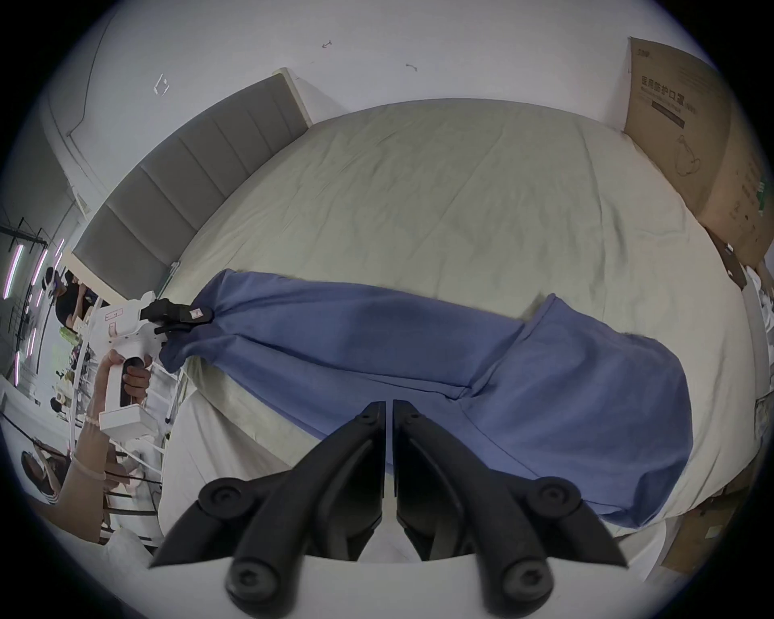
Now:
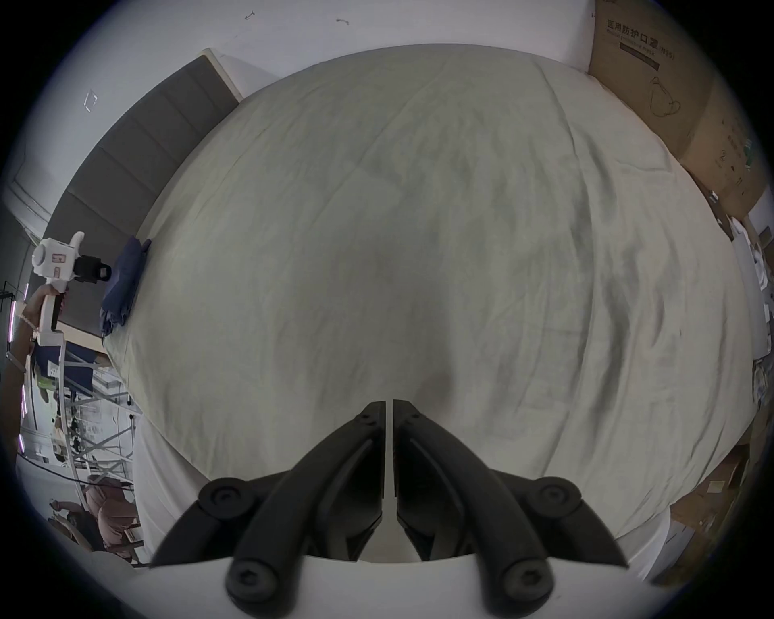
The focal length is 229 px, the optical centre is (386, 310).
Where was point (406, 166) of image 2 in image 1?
[478, 228]
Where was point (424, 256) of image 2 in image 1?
[488, 297]
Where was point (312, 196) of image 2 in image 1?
[404, 238]
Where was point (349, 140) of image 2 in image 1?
[431, 196]
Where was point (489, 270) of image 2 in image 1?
[530, 311]
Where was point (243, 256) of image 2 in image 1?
[342, 273]
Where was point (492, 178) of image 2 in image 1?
[537, 245]
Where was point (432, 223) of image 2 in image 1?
[495, 275]
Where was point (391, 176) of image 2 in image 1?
[466, 234]
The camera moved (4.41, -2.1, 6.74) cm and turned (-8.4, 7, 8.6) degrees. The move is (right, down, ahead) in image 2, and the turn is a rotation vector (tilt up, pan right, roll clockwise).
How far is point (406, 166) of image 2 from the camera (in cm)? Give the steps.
Match in image 1: (478, 228)
Lens distortion: too large to triangulate
Estimated depth ≈ 18.1 cm
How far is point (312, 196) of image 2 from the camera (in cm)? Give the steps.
Match in image 1: (404, 238)
Lens distortion: too large to triangulate
Estimated depth ≈ 19.3 cm
